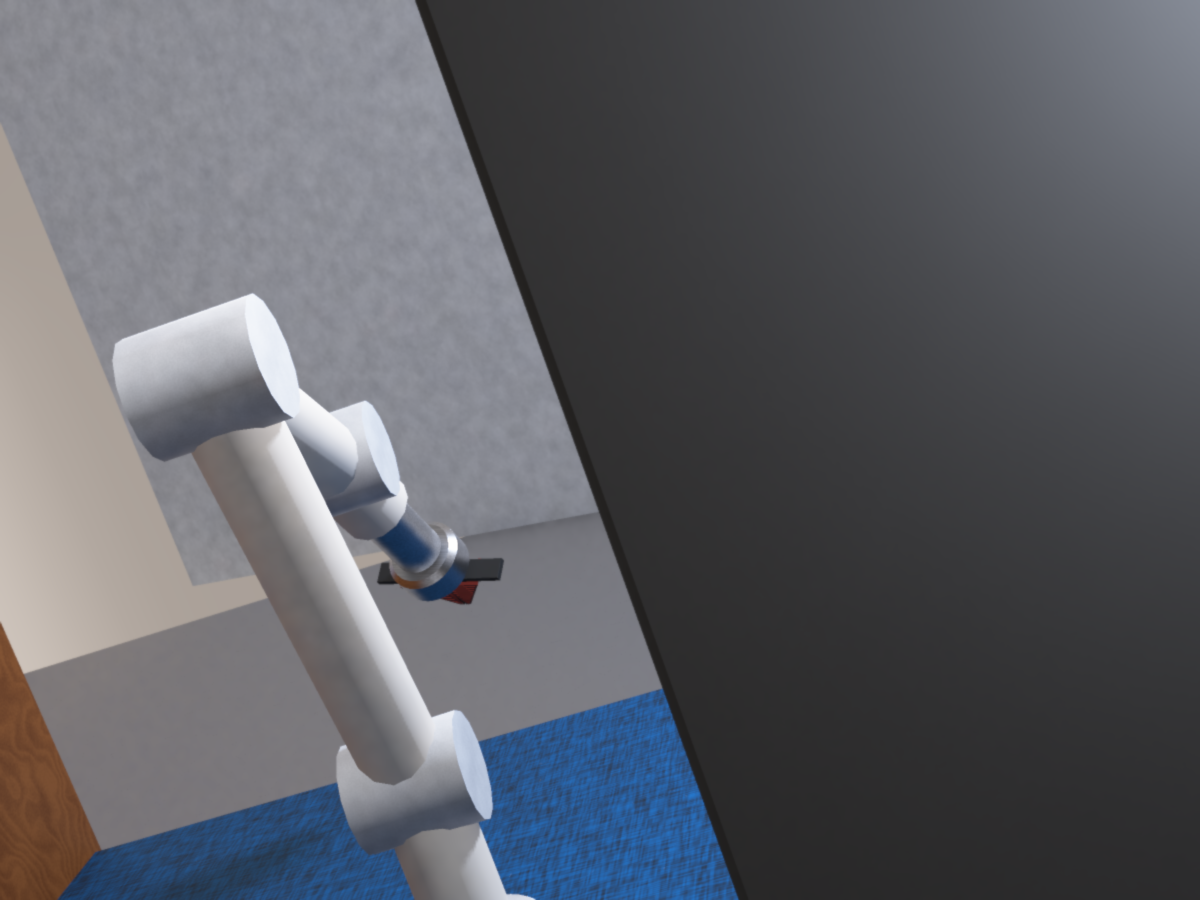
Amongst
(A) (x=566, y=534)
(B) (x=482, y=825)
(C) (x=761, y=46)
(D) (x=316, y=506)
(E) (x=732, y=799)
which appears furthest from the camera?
(A) (x=566, y=534)

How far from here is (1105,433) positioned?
568 mm

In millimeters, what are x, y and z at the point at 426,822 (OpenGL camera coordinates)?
(-114, -244, -1161)

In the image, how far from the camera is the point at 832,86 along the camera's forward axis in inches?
22.05

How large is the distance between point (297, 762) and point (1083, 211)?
3.779m

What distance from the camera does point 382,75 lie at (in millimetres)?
5258

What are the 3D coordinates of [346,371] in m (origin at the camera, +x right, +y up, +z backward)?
(-0.820, 0.254, -5.731)

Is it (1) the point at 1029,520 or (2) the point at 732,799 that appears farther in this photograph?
(2) the point at 732,799

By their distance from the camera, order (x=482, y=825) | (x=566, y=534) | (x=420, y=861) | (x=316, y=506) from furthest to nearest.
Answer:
(x=566, y=534)
(x=482, y=825)
(x=420, y=861)
(x=316, y=506)

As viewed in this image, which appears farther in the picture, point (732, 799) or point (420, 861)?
point (420, 861)

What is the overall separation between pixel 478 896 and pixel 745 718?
596 mm

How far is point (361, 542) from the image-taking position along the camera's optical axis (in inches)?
234.83

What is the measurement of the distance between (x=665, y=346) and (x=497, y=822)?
942 millimetres

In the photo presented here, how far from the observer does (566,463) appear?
5437mm

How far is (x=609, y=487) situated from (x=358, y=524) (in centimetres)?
77.5

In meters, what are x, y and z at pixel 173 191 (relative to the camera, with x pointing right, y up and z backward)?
(-1.399, 0.848, -5.815)

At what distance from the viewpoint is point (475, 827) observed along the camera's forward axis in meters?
1.192

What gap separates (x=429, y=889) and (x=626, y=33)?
2.462 ft

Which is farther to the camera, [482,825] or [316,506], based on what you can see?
[482,825]

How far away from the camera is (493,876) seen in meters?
1.198

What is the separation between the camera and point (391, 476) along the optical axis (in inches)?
53.37

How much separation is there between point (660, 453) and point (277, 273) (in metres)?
5.248

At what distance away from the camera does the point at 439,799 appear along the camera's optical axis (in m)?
1.153
